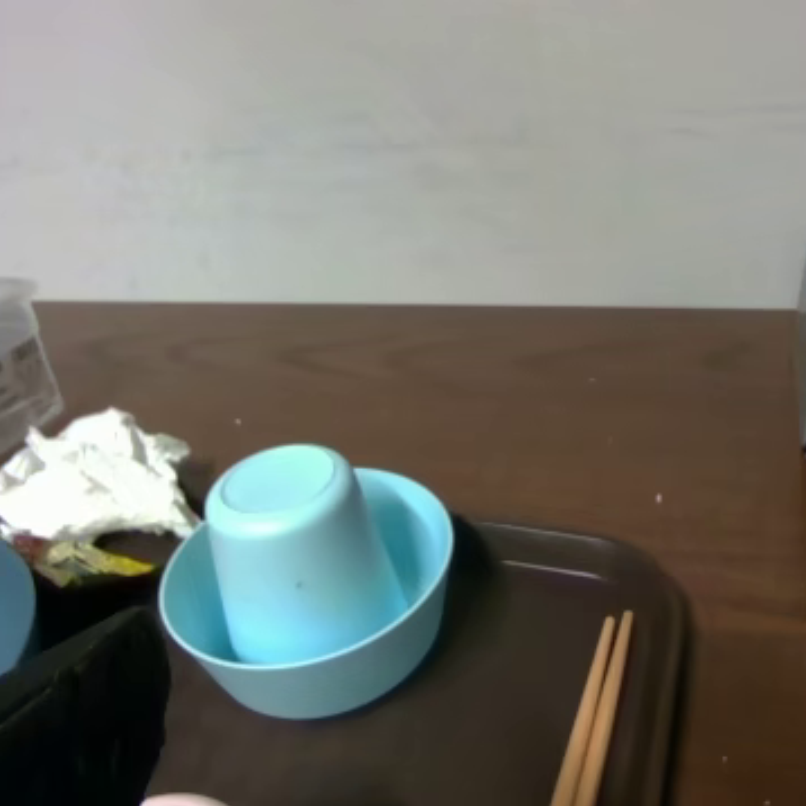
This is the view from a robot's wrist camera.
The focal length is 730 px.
Suppose the picture were reflected as in a mirror. Where would the pale blue-white cup sit relative to the gripper, left or right?
A: left B: right
Answer: B
Suppose the pale blue-white cup is slid to the right in the camera's view while the gripper stays still. Relative to the gripper, is the pale blue-white cup moving toward it or away from it?
A: away from it B: toward it
Answer: B
